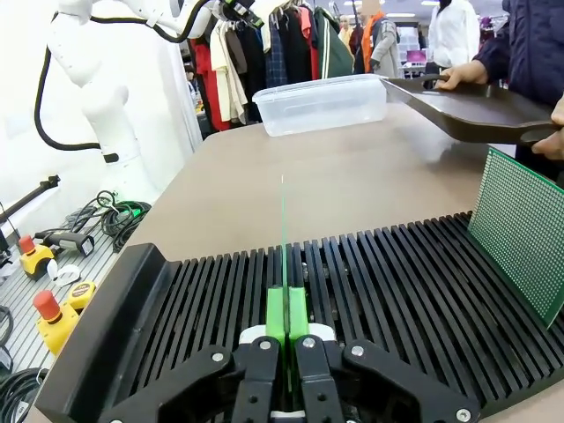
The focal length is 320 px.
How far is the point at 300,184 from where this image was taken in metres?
0.448

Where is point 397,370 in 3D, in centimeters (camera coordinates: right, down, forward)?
(3.6, 4.7, 8.7)

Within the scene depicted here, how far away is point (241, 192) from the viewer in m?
0.462

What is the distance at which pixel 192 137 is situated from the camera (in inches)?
84.45

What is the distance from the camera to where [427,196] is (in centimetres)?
35.1

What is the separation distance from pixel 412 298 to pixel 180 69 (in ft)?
7.488

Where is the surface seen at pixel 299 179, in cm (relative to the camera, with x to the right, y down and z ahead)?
(2.5, -5.9, 46.8)

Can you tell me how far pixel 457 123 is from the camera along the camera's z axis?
0.355 m

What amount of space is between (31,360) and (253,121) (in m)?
1.876

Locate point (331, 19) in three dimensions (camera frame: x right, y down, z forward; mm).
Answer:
(299, -1209, 1653)

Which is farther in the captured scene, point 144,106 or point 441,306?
point 144,106

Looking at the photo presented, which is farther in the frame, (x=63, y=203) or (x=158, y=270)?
(x=63, y=203)

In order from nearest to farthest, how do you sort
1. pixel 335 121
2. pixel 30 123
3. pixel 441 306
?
1. pixel 441 306
2. pixel 335 121
3. pixel 30 123

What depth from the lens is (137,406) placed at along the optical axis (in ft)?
0.238

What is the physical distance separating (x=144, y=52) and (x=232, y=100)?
2.118 ft

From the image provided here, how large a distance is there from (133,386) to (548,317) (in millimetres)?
255

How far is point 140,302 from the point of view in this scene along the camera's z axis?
22.1 centimetres

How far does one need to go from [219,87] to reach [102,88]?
1.264 m

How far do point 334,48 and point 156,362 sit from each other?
1.856 meters

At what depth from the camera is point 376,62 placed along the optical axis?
2842 millimetres

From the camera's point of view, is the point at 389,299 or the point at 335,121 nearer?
the point at 389,299

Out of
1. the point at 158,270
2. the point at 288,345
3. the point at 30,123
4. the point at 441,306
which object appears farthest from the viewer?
the point at 30,123

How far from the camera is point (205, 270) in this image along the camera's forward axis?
0.258 metres
